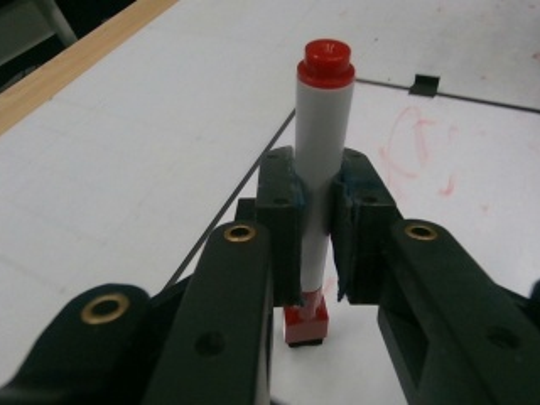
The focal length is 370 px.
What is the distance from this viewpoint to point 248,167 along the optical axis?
222 mm

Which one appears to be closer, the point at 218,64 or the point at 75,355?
the point at 75,355

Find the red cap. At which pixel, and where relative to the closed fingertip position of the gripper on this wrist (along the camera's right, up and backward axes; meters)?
(326, 61), offset (-0.002, 0.020, 0.045)

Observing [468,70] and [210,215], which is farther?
[468,70]

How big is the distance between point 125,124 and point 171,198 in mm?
89

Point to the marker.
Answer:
(318, 161)

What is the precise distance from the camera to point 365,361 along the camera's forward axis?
0.459 ft

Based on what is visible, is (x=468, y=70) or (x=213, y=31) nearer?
(x=468, y=70)

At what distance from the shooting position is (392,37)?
28.8 centimetres

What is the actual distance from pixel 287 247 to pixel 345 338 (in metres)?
0.09

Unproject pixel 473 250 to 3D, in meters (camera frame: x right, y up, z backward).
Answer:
(0.092, -0.022, -0.160)

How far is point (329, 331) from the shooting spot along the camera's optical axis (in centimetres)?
15.0

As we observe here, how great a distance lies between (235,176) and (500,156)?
0.15 m

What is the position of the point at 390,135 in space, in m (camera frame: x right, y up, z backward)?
(0.072, 0.040, -0.214)

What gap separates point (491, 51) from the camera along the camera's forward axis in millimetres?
256

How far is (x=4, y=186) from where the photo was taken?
248 mm

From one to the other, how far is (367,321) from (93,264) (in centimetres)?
14.2

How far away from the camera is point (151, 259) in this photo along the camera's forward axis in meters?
0.19

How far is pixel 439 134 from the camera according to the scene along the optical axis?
208mm
